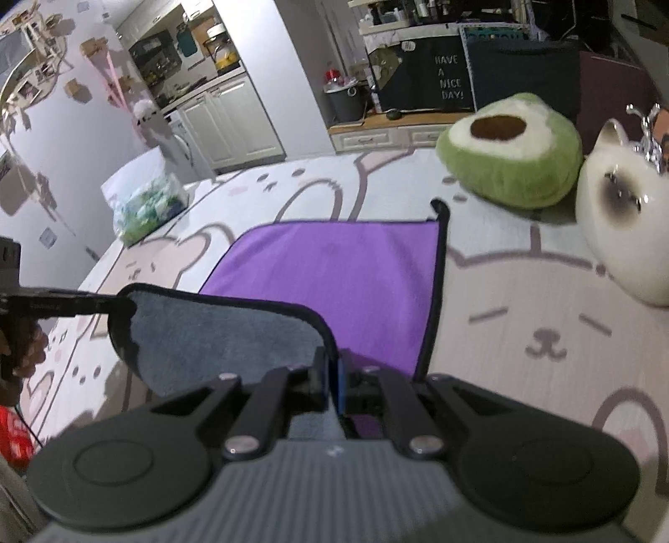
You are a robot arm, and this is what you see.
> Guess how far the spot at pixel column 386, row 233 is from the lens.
It's roughly 33.7 centimetres from the lens.
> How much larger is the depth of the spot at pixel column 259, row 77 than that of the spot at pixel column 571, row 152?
It's 157.4 centimetres deeper.
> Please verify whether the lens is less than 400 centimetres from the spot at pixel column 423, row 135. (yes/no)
Yes
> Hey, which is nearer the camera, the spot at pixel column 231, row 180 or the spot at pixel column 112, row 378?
The spot at pixel column 112, row 378, I think.
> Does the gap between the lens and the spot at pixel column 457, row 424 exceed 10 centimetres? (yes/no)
No
